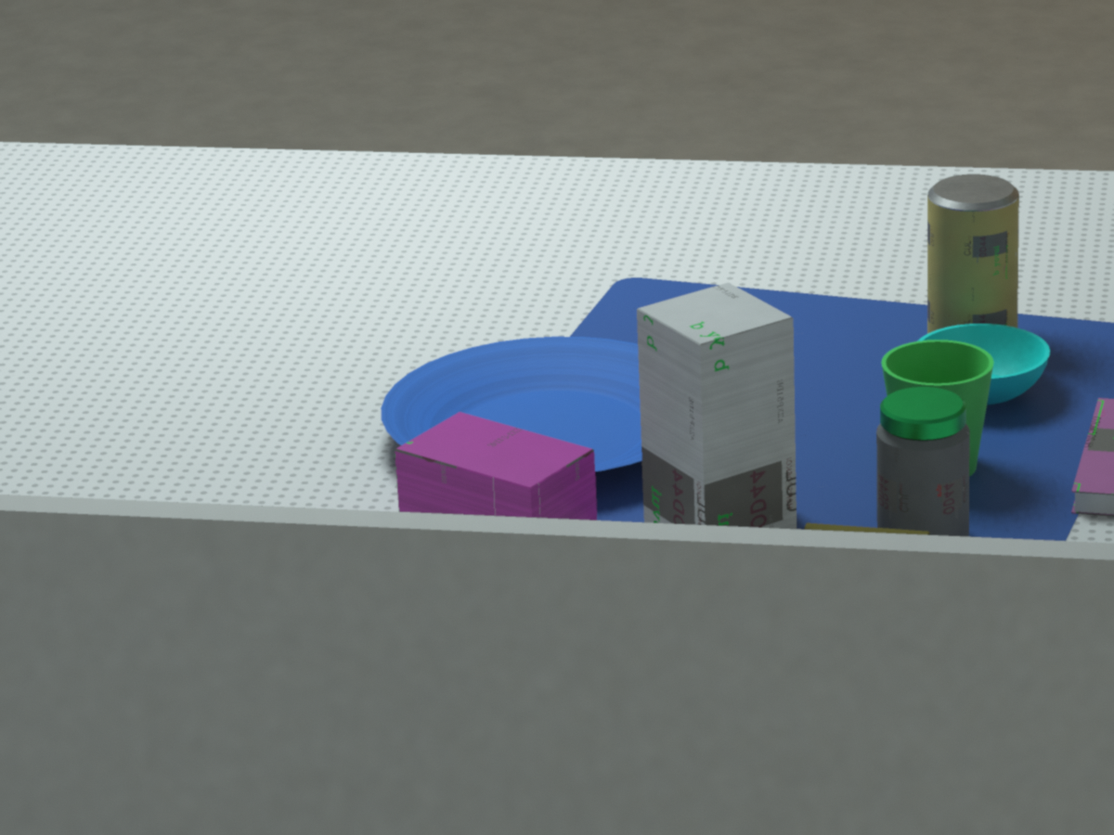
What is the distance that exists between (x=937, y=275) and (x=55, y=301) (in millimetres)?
693

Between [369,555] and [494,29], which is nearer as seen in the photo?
[369,555]

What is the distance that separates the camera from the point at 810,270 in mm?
2915

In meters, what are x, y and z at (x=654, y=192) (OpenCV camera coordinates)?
(0.080, -0.185, 3.079)

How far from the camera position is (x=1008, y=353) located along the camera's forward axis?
271.6 centimetres

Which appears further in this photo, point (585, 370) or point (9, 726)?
point (585, 370)

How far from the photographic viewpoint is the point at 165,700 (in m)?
2.157

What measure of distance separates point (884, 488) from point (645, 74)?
3.249m

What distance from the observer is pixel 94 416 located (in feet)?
8.931

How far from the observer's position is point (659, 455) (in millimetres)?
2410

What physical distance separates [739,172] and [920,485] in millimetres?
727

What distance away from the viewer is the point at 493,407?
8.845 ft

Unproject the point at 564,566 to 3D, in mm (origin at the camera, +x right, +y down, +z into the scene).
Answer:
(4, 82, 2073)

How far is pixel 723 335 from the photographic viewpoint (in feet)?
7.682

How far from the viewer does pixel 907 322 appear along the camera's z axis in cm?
281.5

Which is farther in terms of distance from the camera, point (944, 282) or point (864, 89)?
point (864, 89)

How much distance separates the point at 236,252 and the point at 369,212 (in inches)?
5.02
